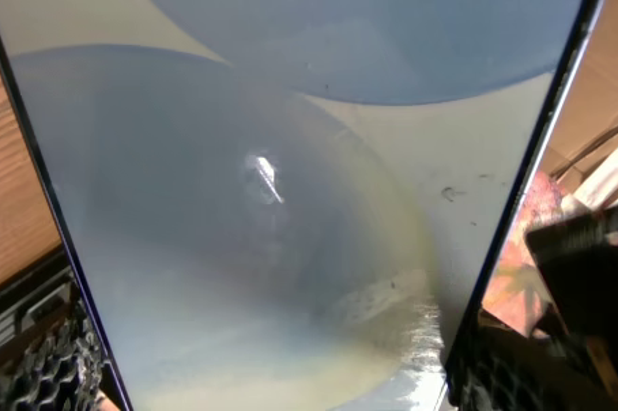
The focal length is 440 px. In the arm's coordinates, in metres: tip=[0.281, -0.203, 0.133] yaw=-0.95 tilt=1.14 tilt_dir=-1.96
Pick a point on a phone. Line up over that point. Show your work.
Phone: pixel (286, 82)
Spot straight below the gripper: (278, 323)
Gap right in the picture ≈ 0.028 m
Gap up in the picture ≈ 0.044 m
Picture right, in the arm's axes = (cos(yaw), sin(yaw)) = (cos(-0.95), sin(-0.95)) = (0.582, -0.813)
Picture up, in the arm's axes = (-sin(yaw), cos(yaw)) = (0.813, 0.582)
Move = gap right × picture right + gap up × picture up = 0.028 × (0.582, -0.813) + 0.044 × (0.813, 0.582) = (0.052, 0.003) m
New position = tip + move = (0.281, -0.203) + (0.052, 0.003) = (0.333, -0.200) m
Length of the move = √(0.052² + 0.003²) = 0.052 m
Lined up before moving (within 0.02 m)? 0.052 ≥ 0.02, so no
